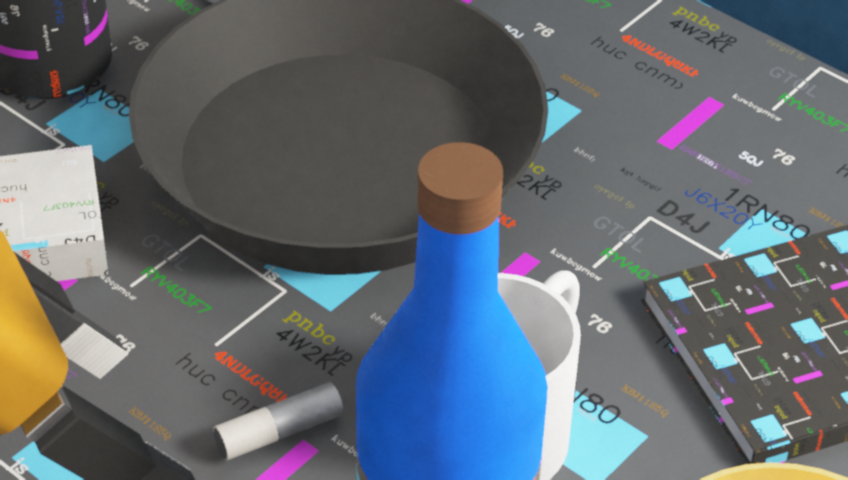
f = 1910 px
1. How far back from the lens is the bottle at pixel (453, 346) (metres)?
0.710 m
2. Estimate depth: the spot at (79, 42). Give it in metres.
1.135 m
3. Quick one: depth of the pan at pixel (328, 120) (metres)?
1.144 m
